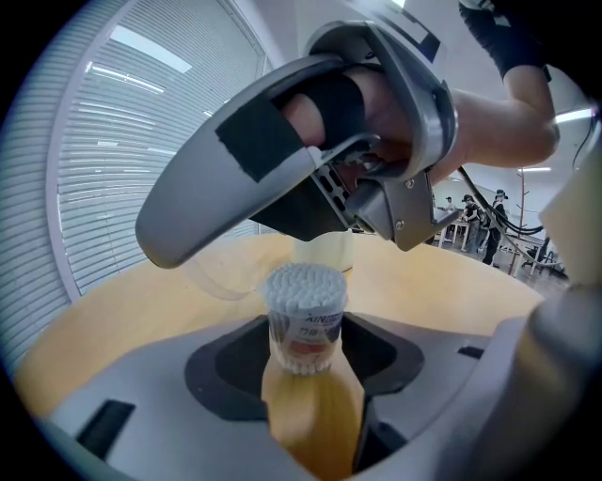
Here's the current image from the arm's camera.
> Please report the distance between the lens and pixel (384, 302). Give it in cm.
17 cm.
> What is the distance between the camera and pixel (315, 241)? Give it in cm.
23 cm.
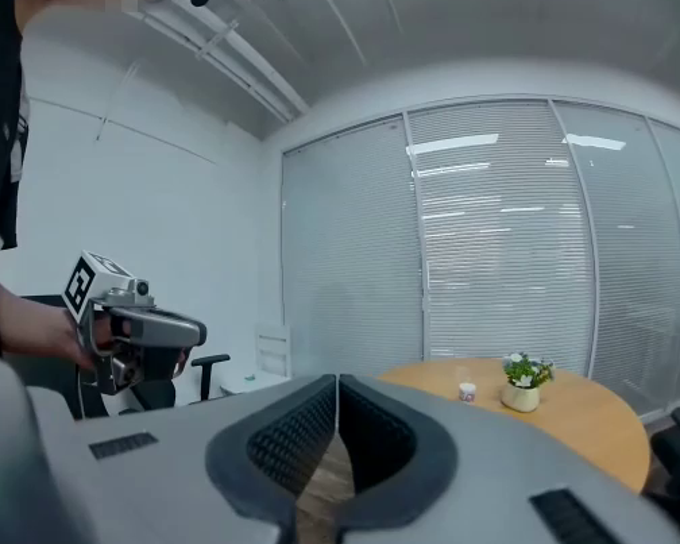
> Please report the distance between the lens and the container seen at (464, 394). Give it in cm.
55 cm.
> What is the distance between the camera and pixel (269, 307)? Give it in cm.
165 cm.
